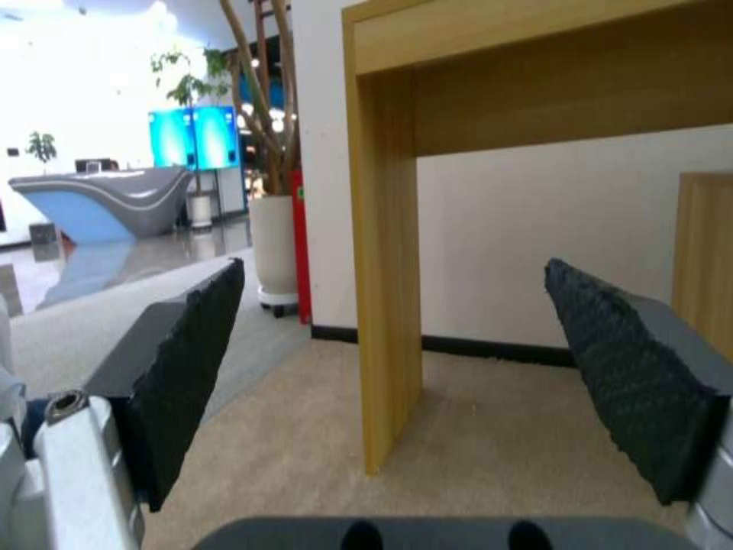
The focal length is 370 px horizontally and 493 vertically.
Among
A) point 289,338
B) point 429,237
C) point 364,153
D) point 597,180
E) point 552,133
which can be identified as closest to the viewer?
point 364,153

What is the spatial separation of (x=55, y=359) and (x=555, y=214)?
2.115m

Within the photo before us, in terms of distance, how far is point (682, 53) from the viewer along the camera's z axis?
0.755 m

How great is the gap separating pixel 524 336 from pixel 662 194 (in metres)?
0.510

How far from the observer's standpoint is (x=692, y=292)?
819 mm

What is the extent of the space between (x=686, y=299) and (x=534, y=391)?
0.414 metres

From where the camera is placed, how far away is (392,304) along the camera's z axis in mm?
929

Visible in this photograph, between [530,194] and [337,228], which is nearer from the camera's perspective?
[530,194]

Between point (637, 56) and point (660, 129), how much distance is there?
0.469ft

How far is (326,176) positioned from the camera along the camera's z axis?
1.520 meters

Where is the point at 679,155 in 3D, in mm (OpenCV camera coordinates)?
(898, -257, 1051)

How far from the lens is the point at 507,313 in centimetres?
129.4

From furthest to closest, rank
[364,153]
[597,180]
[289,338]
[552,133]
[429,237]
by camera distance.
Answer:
1. [289,338]
2. [429,237]
3. [597,180]
4. [552,133]
5. [364,153]

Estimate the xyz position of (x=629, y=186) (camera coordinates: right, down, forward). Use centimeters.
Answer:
(79.3, -20.0, 110.8)

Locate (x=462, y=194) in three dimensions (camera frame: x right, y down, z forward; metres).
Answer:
(0.336, -0.214, 1.313)

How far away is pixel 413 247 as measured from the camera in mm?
1071

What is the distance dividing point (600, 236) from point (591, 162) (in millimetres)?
177

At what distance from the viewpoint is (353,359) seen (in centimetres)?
141.3

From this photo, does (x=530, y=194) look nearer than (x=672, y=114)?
No

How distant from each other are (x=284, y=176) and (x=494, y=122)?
1265 mm

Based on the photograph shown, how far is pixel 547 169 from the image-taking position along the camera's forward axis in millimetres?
1191

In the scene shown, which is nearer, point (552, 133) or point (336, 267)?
point (552, 133)

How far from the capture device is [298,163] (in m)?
1.979
